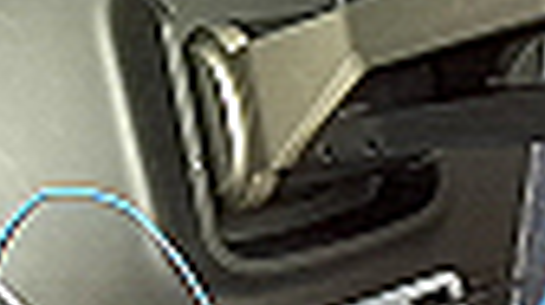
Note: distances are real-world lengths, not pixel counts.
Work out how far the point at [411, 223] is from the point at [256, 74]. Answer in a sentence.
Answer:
The distance is about 190 millimeters.
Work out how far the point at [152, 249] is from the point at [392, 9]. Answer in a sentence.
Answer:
The distance is about 228 millimeters.
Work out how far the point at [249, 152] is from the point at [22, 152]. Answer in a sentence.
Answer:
The distance is about 149 millimeters.
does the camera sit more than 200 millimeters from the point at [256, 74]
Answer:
yes
